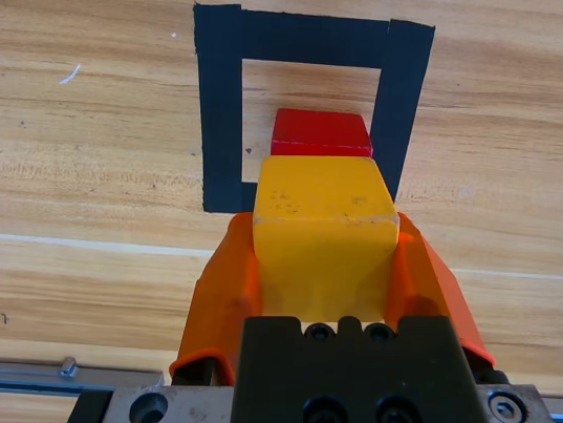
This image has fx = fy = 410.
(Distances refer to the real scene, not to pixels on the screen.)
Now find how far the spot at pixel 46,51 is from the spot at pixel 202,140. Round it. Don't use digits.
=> Three inches
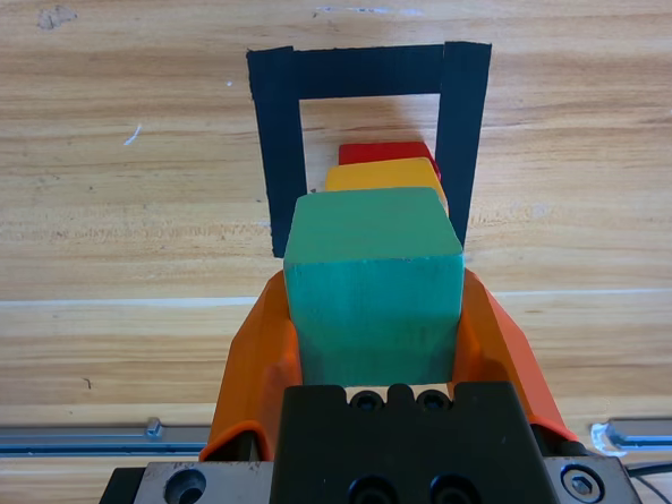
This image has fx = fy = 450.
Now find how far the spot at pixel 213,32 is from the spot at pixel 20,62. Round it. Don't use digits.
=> Three inches
